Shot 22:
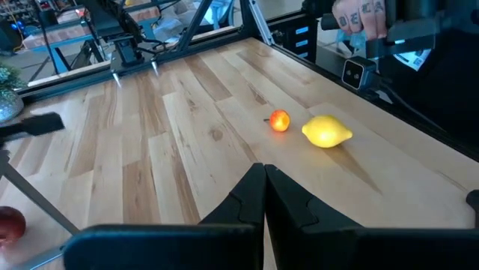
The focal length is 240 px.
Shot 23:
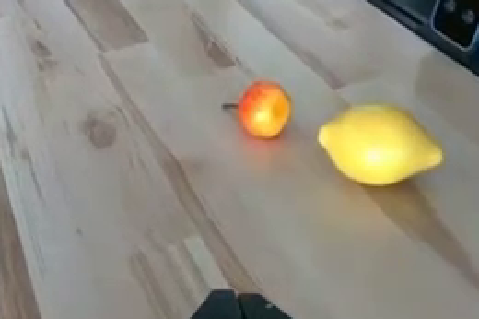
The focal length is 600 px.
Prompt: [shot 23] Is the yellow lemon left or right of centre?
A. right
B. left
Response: A

